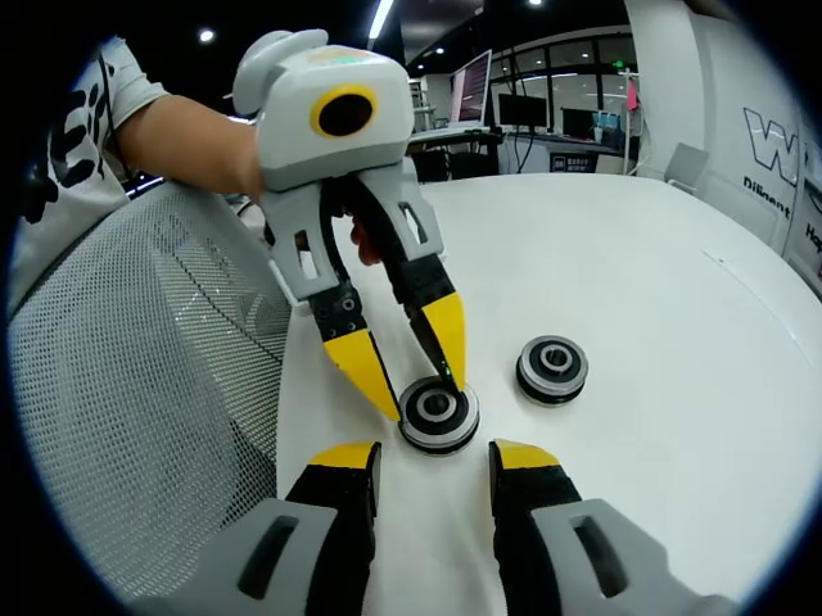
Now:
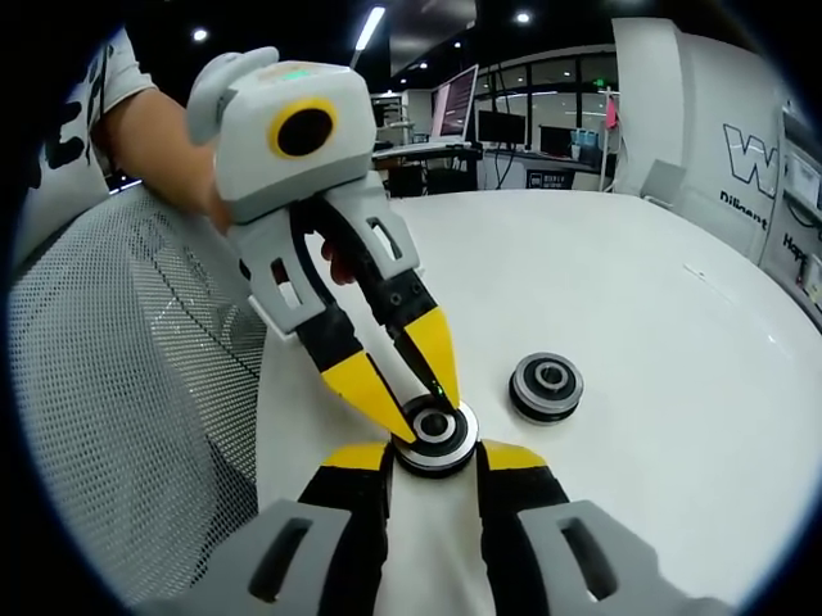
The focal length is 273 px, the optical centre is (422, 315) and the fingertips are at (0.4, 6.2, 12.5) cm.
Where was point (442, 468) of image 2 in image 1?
[442, 446]
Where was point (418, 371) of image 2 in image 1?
[429, 351]
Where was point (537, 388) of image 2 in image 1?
[542, 370]
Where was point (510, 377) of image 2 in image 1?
[517, 359]
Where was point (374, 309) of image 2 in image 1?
[395, 288]
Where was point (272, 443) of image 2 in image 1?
[293, 425]
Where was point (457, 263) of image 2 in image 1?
[476, 247]
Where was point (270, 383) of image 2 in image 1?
[292, 366]
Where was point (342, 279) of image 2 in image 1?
[370, 260]
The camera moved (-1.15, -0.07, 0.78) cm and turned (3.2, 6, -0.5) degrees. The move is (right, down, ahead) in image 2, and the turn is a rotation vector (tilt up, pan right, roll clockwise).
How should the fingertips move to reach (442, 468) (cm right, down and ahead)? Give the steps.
In image 1: (442, 446)
Lens distortion: large, but it mostly cancels out here
Corrected for the turn = (442, 446) rotated by (-3.2, -6, 0.5) degrees = (412, 465)
Shift in x = 412 - 442 = -30 px
Pixels from centre = 412 - 422 = -10 px
Depth = (focal length * move right - pixels from centre * move ahead) / shift = (273 * (-1.15) - (-10) * 0.78) / (-30) = (-313.95 - (-7.8)) / (-30) = -306.15 / (-30) = 10.2 cm
Right of the camera ≈ 0.9 cm
Down from the camera ≈ 6.4 cm
From the fingertips = (right, down, depth) - fingertips = (0.9, 6.4, 10.2) - (0.4, 6.2, 12.5) = (0.5, 0.2, -2.3) cm
If I closed now, would that point be between the fingertips? yes
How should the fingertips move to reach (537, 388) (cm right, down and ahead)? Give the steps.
In image 1: (542, 370)
Lens distortion: small
Corrected for the turn = (542, 370) rotated by (-3.2, -6, 0.5) degrees = (510, 384)
Shift in x = 510 - 537 = -27 px
Pixels from centre = 510 - 422 = 88 px
Depth = (focal length * move right - pixels from centre * move ahead) / shift = (273 * (-1.15) - 88 * 0.78) / (-27) = (-313.95 - 68.64) / (-27) = -382.59 / (-27) = 14.2 cm
Right of the camera ≈ 6.6 cm
Down from the camera ≈ 4.1 cm
From the fingertips = (right, down, depth) - fingertips = (6.6, 4.1, 14.2) - (0.4, 6.2, 12.5) = (6.2, -2.1, 1.7) cm
If I closed now, would that point be between the fingertips? no
